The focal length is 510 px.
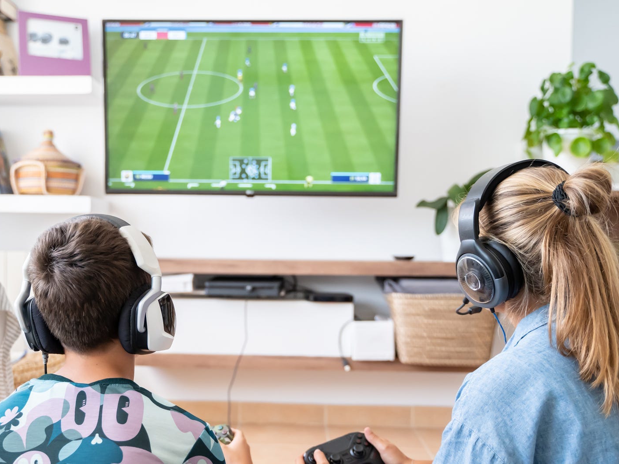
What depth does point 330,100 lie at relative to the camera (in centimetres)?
220

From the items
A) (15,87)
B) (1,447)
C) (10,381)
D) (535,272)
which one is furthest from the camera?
(15,87)

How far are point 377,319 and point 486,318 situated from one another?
42cm

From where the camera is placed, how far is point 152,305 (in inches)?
31.3

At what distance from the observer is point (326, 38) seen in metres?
2.17

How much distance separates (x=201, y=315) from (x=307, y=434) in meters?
0.73

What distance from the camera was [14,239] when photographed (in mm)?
2312

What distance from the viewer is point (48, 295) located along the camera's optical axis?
76cm

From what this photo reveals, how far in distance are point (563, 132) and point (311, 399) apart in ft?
5.20

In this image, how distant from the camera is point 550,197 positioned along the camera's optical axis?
75 centimetres

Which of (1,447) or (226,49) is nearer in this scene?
(1,447)

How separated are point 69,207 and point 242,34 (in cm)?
103

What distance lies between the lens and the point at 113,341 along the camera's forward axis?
802 millimetres

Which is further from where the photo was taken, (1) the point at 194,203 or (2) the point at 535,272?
(1) the point at 194,203

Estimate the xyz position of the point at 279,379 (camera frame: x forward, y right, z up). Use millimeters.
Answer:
(2410, -146, -697)

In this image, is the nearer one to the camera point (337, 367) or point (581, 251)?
point (581, 251)

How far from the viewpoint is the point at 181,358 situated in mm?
2099

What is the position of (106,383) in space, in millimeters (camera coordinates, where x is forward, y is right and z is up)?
(715, -296, -221)

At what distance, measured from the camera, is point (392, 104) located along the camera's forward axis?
222 cm

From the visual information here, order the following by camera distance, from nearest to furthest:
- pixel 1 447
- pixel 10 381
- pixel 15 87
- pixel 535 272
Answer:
pixel 1 447, pixel 535 272, pixel 10 381, pixel 15 87

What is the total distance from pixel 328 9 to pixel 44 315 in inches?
79.3

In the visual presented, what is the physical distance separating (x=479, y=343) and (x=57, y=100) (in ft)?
6.79

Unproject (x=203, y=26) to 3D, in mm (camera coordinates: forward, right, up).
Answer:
(2117, -449, 867)
